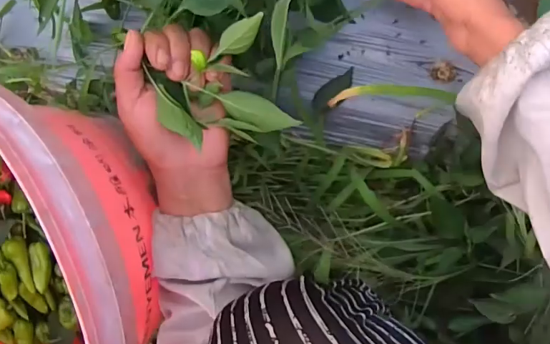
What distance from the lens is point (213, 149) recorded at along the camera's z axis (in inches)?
13.71

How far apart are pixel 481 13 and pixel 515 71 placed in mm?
70

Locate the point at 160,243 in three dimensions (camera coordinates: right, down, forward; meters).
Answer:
(-0.097, 0.058, 0.356)

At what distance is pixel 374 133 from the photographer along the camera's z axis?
0.513 meters

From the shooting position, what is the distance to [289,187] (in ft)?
1.765

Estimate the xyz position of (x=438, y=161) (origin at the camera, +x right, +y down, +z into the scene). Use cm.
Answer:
(18.9, -1.2, 48.6)

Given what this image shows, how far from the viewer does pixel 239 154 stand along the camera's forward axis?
0.523m

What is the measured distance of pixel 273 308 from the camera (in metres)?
0.229

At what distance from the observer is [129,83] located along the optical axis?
0.323m

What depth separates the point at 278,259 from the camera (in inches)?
15.68

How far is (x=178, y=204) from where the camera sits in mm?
351

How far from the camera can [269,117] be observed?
34.7 cm

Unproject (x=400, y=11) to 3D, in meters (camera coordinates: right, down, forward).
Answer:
(0.135, -0.183, 0.460)
